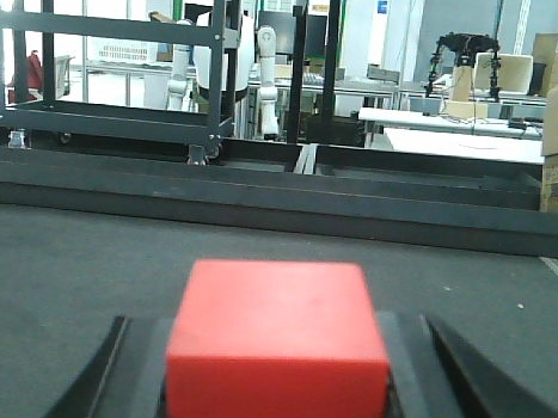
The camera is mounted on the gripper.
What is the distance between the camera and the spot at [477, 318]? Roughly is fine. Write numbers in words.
Seventy-six centimetres
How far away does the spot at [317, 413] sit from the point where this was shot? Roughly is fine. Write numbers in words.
Nine centimetres
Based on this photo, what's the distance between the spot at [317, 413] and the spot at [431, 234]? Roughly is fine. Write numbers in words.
Ninety-four centimetres
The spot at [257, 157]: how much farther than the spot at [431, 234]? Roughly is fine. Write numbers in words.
Eighty centimetres
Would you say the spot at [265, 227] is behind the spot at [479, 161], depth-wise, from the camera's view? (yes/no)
No
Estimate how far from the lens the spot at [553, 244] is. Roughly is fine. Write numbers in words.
Ninety-seven centimetres
